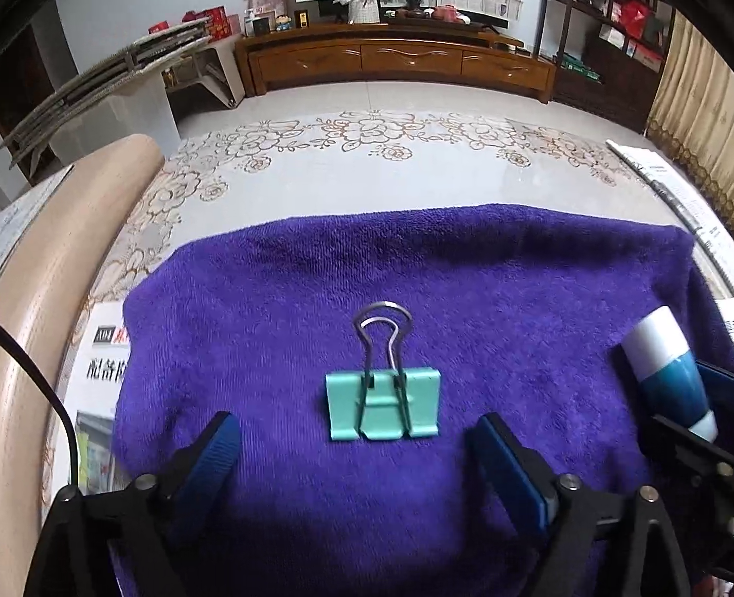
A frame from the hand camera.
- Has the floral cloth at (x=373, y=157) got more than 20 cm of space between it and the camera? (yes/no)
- yes
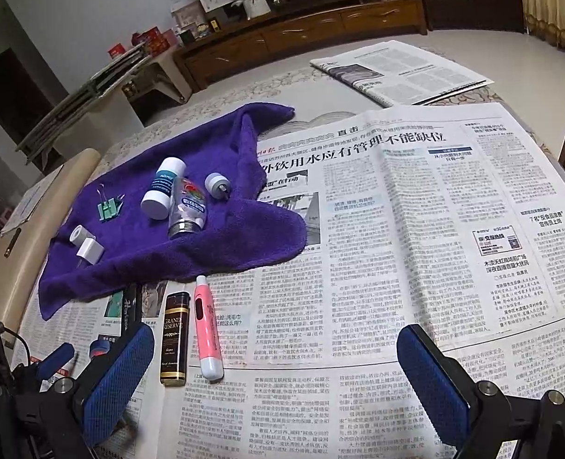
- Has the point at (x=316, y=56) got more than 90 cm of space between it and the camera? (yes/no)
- yes
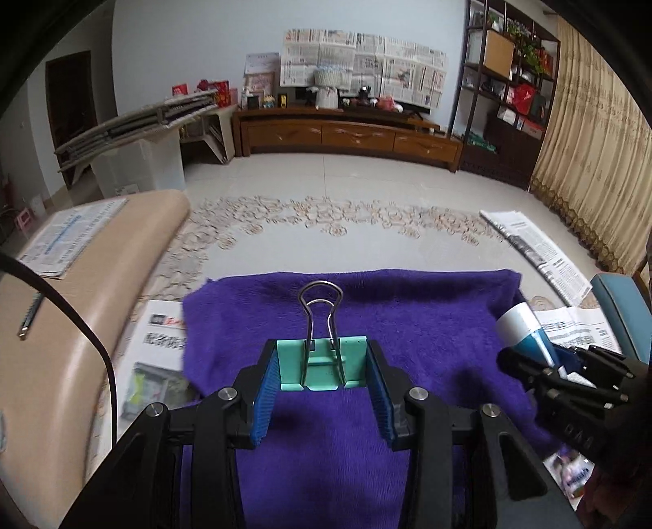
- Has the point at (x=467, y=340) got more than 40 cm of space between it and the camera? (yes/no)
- no
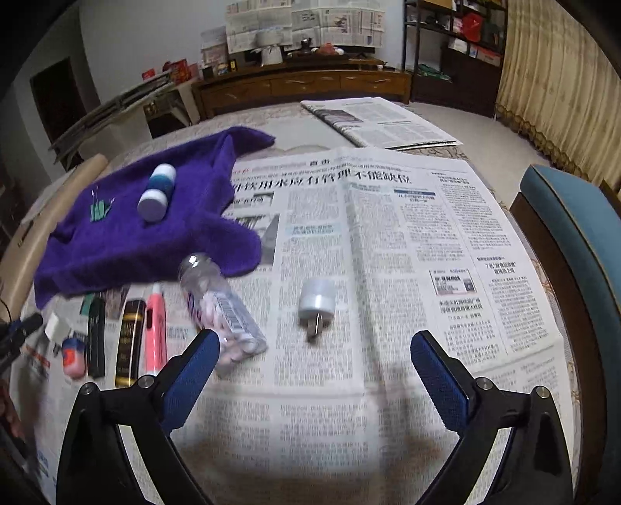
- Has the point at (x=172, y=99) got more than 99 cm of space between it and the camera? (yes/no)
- yes
